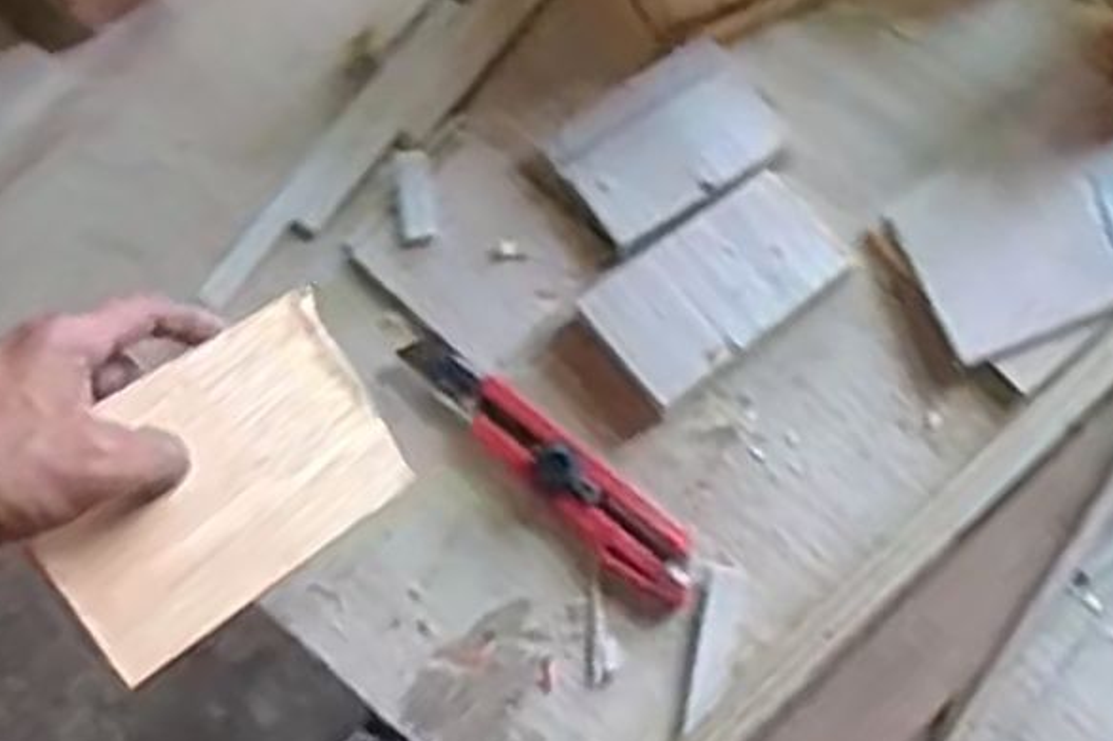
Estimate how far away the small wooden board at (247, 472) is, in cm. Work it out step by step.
Opposite edges: (56, 592), (357, 373)
True size across the view ≈ 14.4 cm
Size in the image = √((357 − 56)² + (592 − 373)²) = 372 px
Focal length ≈ 1420 px
Distance from the camera = focal length × true size ÷ size in the image = 1420 × 14.4 ÷ 372 = 55.0 cm
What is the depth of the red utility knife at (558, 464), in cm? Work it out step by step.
Opposite edges: (396, 352), (689, 595)
True size across the view ≈ 17.2 cm
Size in the image = √((689 − 396)² + (595 − 352)²) = 381 px
Distance from the camera = focal length × true size ÷ size in the image = 1420 × 17.2 ÷ 381 = 64.1 cm
